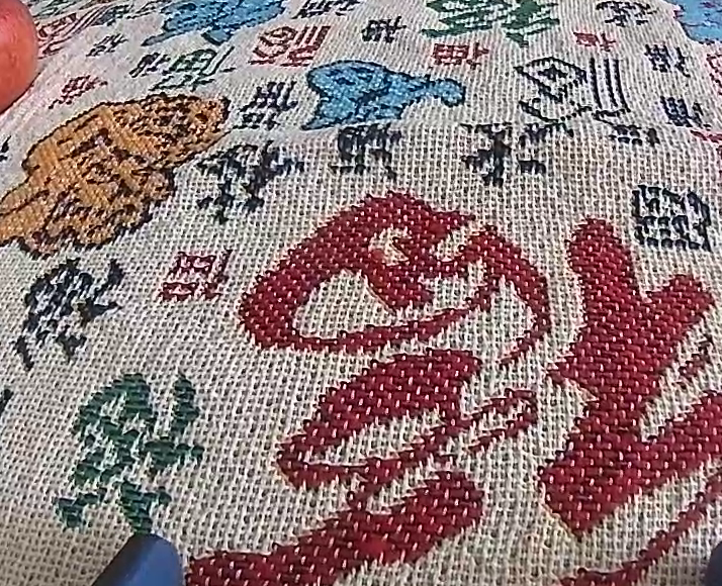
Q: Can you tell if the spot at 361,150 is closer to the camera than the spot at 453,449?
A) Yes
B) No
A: B
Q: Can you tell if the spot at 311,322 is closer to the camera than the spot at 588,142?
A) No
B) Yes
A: B
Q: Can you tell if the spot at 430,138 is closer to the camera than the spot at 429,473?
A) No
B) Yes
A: A
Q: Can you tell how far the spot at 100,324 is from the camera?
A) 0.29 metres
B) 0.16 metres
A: B
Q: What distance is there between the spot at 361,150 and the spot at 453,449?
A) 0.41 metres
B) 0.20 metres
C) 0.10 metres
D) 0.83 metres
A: C
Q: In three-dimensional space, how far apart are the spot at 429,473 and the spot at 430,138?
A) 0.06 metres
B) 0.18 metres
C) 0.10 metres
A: C
